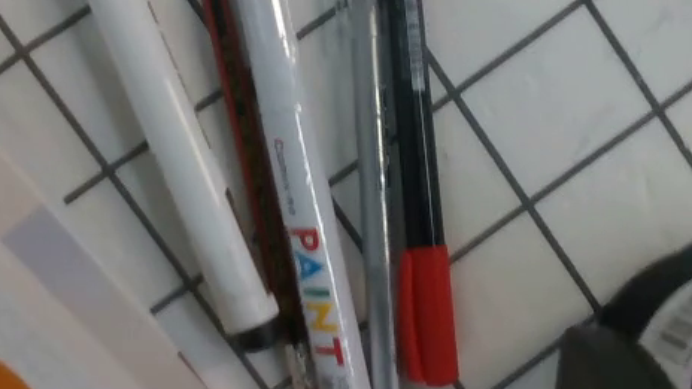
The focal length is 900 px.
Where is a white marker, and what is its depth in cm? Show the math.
Pixel: (169, 160)
Edges: (131, 108), (184, 86)
Size in pixels = √((184 − 131)² + (108 − 86)²) = 57 px
True size ≈ 1.6 cm
Depth = focal length × true size ÷ size in pixels = 900 × 1.6 ÷ 57 = 25.3 cm
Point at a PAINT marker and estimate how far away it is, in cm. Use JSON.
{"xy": [303, 243], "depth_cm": 25.2}
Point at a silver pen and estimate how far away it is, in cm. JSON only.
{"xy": [369, 166], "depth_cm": 25.8}
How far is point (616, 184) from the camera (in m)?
0.27
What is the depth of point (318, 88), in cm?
26.2
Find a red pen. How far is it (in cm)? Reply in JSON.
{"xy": [410, 154], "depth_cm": 25.6}
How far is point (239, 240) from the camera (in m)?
0.25
